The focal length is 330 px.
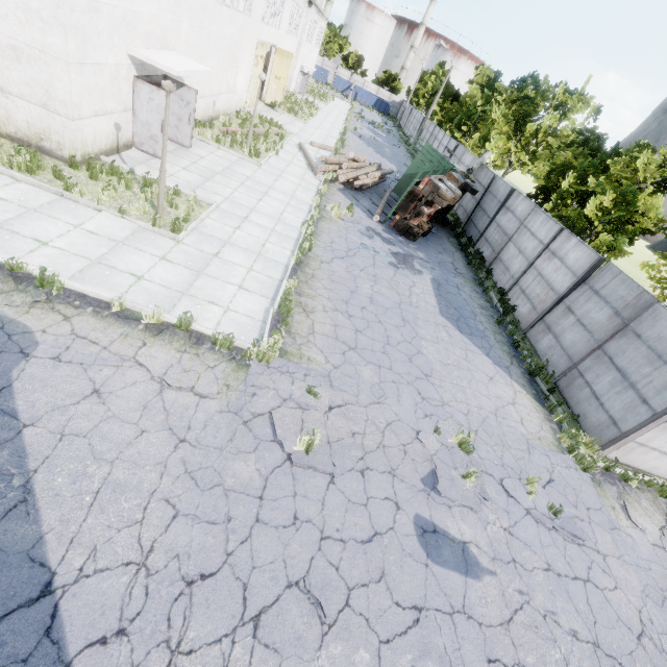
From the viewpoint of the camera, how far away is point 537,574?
600 cm

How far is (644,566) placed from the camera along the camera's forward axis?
712 cm

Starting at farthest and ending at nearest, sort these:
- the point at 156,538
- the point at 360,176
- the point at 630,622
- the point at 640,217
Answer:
the point at 360,176 → the point at 640,217 → the point at 630,622 → the point at 156,538

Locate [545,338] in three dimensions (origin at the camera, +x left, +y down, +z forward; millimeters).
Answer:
(-8068, 178, 12688)

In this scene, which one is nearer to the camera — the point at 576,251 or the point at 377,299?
the point at 377,299

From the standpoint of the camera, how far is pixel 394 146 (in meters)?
40.0

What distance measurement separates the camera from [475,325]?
1255 centimetres

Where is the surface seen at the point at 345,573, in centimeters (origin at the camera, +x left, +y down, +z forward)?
(-17, 348, 484)

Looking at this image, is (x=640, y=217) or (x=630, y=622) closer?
(x=630, y=622)

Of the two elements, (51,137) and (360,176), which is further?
(360,176)

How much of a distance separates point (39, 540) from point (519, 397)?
11.0 metres

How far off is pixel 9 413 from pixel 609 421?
1331cm

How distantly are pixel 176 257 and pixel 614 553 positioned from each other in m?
12.1

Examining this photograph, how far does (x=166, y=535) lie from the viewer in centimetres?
436

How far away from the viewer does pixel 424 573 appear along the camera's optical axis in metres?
5.26

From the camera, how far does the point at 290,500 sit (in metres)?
5.28

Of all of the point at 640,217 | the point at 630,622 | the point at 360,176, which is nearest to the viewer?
the point at 630,622

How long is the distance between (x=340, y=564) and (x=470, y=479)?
11.3 ft

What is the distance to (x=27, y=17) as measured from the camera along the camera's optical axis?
785 cm

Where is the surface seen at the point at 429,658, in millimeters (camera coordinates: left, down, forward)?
(-1297, 4369, 4488)

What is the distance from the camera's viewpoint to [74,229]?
7.91 m

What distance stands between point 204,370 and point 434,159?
1877cm

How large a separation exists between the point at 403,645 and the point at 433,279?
39.9 ft
